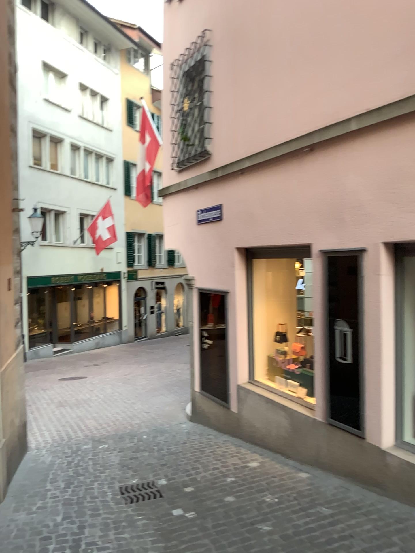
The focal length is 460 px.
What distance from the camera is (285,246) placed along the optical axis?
4930 mm

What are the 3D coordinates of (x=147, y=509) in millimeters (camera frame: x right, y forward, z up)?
(-530, 3973, -2030)

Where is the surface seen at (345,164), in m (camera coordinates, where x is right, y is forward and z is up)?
(1.23, 4.12, 0.99)

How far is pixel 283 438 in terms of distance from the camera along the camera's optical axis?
5.00m

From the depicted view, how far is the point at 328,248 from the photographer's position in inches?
171

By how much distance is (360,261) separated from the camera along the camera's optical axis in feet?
13.0

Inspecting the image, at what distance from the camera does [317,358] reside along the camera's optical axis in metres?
4.50

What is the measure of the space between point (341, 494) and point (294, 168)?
3096 mm

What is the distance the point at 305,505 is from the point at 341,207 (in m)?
2.58

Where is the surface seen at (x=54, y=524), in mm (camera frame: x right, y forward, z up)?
(-1247, 3717, -2022)

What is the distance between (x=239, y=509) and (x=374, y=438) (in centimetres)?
130

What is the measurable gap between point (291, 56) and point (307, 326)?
2.78 meters

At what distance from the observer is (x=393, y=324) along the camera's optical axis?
386 cm

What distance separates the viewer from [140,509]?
3979 mm

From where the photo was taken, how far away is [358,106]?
3963mm

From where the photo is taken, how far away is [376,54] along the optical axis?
379cm
